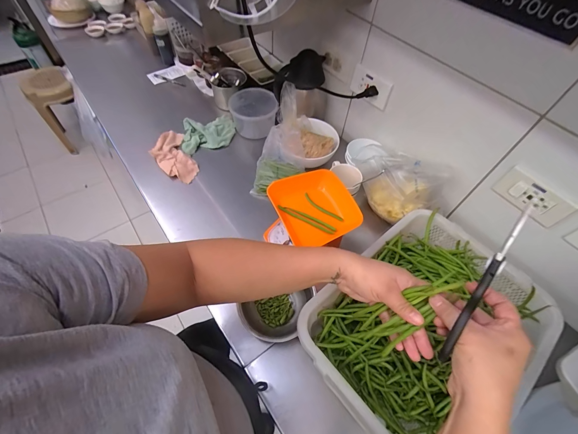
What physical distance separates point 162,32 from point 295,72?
2.107ft

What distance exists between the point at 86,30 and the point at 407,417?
5.676ft

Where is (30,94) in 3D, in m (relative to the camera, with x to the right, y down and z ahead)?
(-1.565, -0.742, 1.666)

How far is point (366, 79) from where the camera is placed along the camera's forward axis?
700mm

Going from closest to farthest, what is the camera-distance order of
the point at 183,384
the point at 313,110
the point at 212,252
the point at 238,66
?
1. the point at 183,384
2. the point at 212,252
3. the point at 313,110
4. the point at 238,66

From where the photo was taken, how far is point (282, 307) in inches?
22.49

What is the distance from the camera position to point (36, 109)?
1707 mm

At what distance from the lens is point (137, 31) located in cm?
117.8

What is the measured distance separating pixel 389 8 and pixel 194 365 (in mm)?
755

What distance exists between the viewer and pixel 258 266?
1.155ft

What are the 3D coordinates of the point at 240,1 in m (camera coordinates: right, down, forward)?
(-0.078, -0.347, 0.442)

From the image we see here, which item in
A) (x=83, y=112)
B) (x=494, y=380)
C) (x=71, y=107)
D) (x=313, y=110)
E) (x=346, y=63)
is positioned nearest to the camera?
(x=494, y=380)

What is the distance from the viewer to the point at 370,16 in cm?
61.9

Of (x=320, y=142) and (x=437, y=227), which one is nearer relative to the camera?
(x=437, y=227)

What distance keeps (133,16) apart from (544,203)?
1.60m

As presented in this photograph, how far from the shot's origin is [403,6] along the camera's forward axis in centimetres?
59.7

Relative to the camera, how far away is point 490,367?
0.860 feet

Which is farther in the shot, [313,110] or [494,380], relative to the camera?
[313,110]

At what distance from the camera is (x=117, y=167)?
5.132 feet

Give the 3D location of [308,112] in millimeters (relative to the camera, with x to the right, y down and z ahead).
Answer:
(58, -316, 837)

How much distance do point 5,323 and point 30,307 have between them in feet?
0.06

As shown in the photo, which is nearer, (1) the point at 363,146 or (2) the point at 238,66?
(1) the point at 363,146

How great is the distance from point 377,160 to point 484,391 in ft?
1.48
